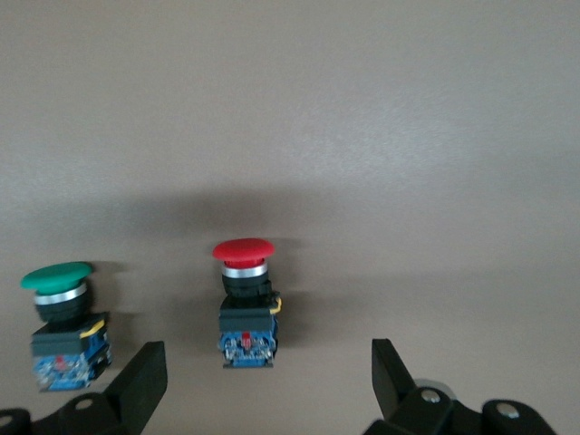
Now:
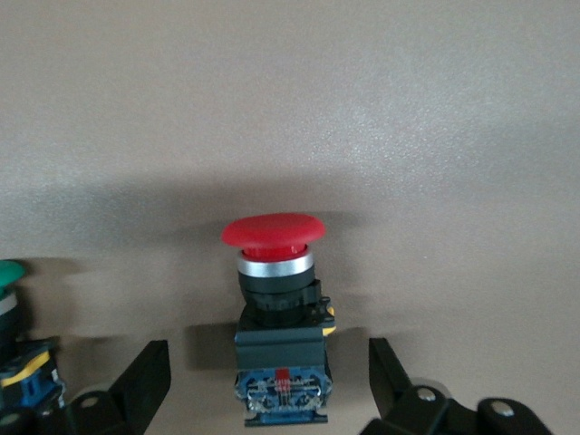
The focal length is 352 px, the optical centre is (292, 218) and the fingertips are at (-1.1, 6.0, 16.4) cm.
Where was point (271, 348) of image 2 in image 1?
[239, 320]
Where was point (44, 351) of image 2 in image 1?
[101, 319]
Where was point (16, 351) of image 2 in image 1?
[85, 318]
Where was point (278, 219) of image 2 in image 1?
[247, 242]
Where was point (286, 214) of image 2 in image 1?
[252, 238]
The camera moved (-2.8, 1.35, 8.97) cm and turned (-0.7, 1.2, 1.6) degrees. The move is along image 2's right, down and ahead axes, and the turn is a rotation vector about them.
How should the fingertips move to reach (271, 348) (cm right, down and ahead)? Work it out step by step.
Match in image 1: (239, 320)
Lens distortion: small
Without the rotation = (239, 320) rotated by (0.7, -1.2, -1.6) degrees = (234, 317)
Shift in x = 234 − 271 = -37 px
Pixels from centre = 234 − 292 = -58 px
Depth = (focal length × move right − pixels from centre × move ahead) ÷ shift = (352 × (-2.8) − (-58) × 8.97) ÷ (-37) = (-985.6 − (-520.26)) ÷ (-37) = -465.34 ÷ (-37) = 12.6 cm
Right of the camera = (x − centre x) × depth ÷ focal length = (271 − 292) × 12.6 ÷ 352 = -0.8 cm
Down from the camera = (y − centre y) × depth ÷ focal length = (348 − 218) × 12.6 ÷ 352 = 4.7 cm
From the fingertips = (right, down, depth) − fingertips = (-0.8, 4.7, 12.6) − (-1.1, 6.0, 16.4) = (0.3, -1.3, -3.8) cm
Would closing now pinch that exact spot? maybe
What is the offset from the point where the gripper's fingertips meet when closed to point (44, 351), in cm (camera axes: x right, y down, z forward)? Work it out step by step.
Match in image 1: (101, 319)
Lens distortion: small
Without the rotation = (101, 319) rotated by (0.7, -1.2, -1.6) degrees = (95, 321)
Shift in x = 95 − 44 = 51 px
Pixels from centre = 95 − 292 = -197 px
Depth = (focal length × move right − pixels from centre × move ahead) ÷ shift = (352 × (-2.8) − (-197) × 8.97) ÷ 51 = (-985.6 − (-1767.09)) ÷ 51 = 781.49 ÷ 51 = 15.3 cm
Right of the camera ≈ -10.9 cm
Down from the camera ≈ 5.9 cm
From the fingertips = (right, down, depth) − fingertips = (-10.9, 5.9, 15.3) − (-1.1, 6.0, 16.4) = (-9.8, -0.1, -1.1) cm
Would closing now pinch that exact spot? no
